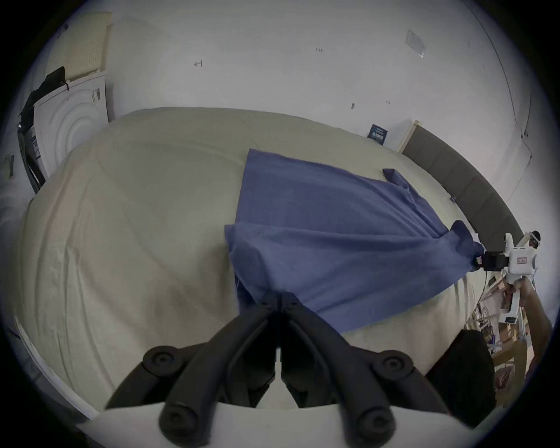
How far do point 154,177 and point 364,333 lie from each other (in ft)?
1.305

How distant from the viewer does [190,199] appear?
0.728ft

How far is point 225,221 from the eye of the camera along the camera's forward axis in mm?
211

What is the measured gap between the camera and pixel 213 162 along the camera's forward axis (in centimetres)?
29.7

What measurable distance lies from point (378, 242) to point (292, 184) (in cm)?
17.1

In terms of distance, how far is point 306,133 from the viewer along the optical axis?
1.902 ft

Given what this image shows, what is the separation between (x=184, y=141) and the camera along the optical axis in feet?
1.124

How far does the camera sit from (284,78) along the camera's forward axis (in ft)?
2.268

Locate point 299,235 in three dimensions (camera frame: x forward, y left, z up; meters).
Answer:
(0.200, -0.023, -0.013)

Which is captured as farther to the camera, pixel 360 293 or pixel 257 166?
pixel 257 166

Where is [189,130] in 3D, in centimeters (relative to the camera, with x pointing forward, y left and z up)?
(39.9, 27.4, 28.4)

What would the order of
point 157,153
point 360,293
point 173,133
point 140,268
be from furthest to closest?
point 173,133 > point 157,153 > point 360,293 > point 140,268

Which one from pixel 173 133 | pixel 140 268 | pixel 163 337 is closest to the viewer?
pixel 163 337

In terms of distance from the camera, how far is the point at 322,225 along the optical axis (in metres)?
0.233

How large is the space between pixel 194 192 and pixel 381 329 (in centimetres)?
32.7

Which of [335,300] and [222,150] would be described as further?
[222,150]

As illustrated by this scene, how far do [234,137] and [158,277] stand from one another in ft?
1.309

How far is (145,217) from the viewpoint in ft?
0.594

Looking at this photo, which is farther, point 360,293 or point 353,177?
point 353,177

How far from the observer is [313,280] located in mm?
167

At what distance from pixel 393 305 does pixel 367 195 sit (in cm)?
22.4

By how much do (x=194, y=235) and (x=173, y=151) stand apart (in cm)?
25.3

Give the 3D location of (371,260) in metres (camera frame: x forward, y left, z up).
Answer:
(0.208, -0.129, -0.050)
